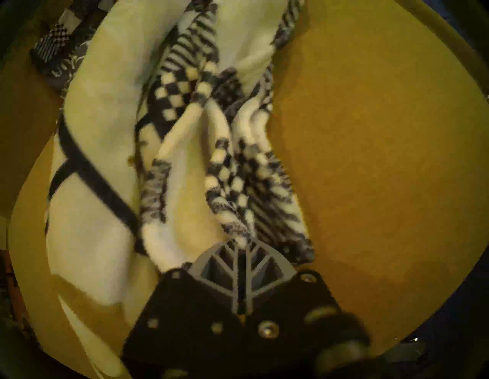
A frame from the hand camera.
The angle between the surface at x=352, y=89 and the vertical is 90 deg.
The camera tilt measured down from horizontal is 78 deg.
